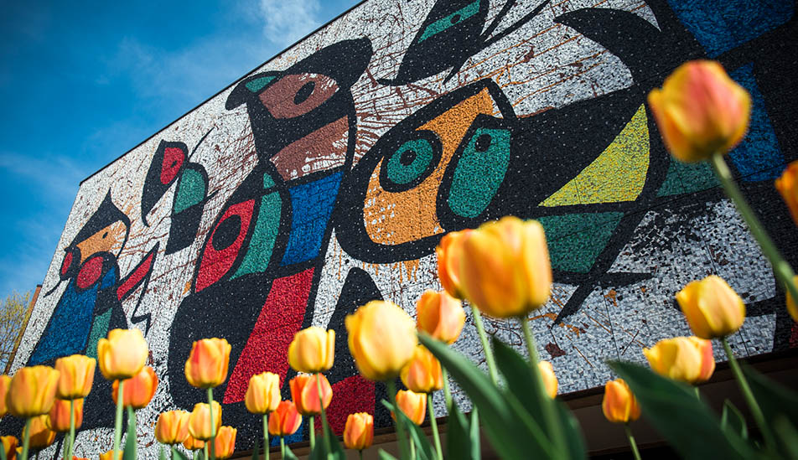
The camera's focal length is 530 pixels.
From this vantage point, how far off is the tulip bud at pixel (x=700, y=111), in m? Answer: 0.357
Could you estimate how far the green leaf at pixel (x=681, y=415) is from the camera, in m? Answer: 0.337
How far does the green stem at pixel (x=541, y=385) lie from the point of view of this shot, in m? Answer: 0.321
What distance separates pixel (x=517, y=253) from the camera, in m? Answer: 0.329
Say how far the green stem at pixel (x=541, y=385) is from the green leaf at pixel (x=681, y=415). Report lengths in m. Answer: 0.098
How far is pixel (x=393, y=337) beyond pixel (x=703, y=91) as seen from the camera, in m? Answer: 0.098
How far from the camera would you say pixel (x=520, y=250) is, in m? Answer: 0.329
